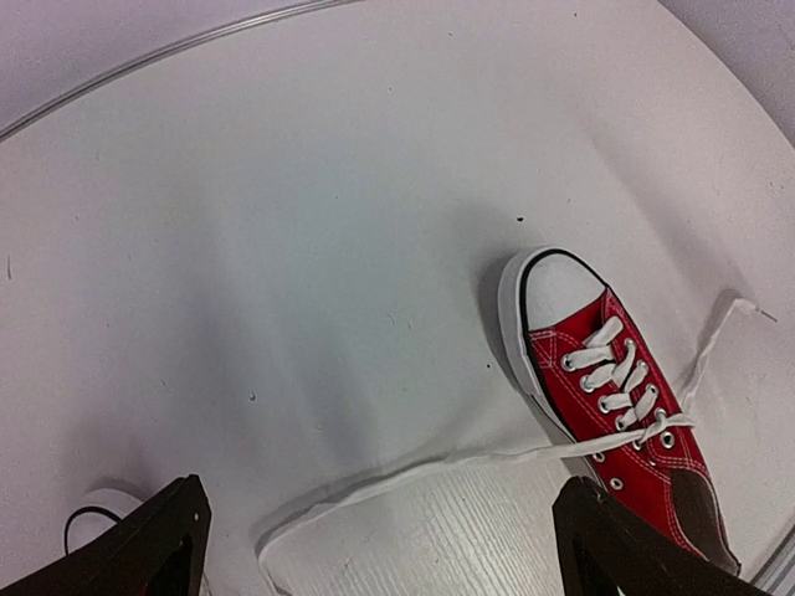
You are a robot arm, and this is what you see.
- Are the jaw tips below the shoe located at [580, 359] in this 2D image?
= yes
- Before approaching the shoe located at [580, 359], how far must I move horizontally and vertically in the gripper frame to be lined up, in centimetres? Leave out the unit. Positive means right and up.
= [10.8, -4.2]
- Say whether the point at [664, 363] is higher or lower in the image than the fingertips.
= higher
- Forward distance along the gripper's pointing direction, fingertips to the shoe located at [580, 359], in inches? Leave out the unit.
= 4.7
